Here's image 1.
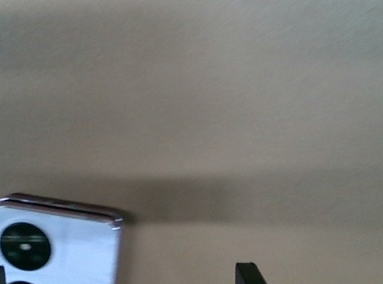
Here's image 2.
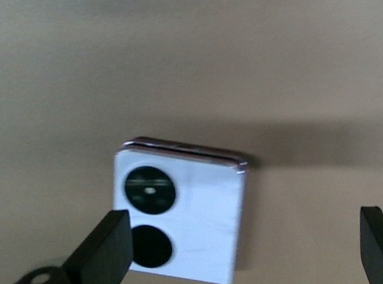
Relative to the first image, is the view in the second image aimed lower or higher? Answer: Lower
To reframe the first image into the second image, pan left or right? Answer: Left
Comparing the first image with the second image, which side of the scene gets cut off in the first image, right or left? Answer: Left
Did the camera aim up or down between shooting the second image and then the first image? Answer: Up
